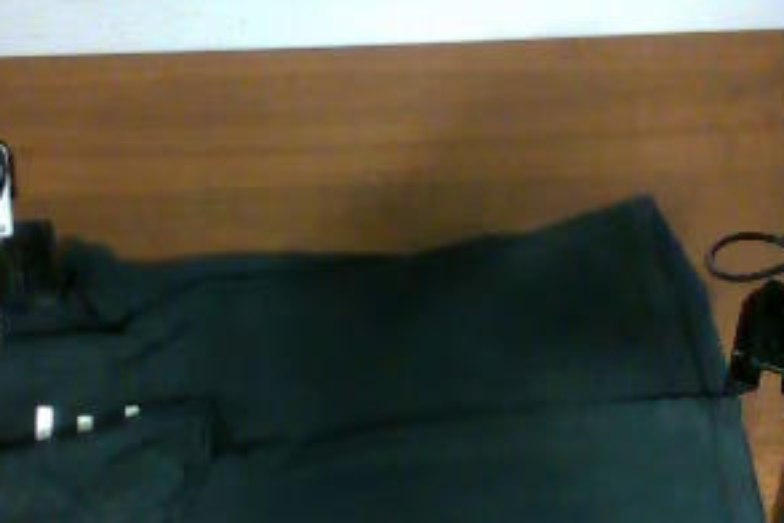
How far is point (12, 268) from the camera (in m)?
0.885
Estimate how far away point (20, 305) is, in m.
0.924
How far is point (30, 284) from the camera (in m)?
0.922
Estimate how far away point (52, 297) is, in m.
0.923
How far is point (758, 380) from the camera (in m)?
0.803
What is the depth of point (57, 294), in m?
0.923
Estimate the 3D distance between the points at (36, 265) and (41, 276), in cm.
0.9
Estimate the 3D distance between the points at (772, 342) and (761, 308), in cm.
2.6
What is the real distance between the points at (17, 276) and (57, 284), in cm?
3.3
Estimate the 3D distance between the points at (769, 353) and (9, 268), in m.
0.528
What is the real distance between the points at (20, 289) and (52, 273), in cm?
2.7
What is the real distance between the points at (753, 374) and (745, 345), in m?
0.020
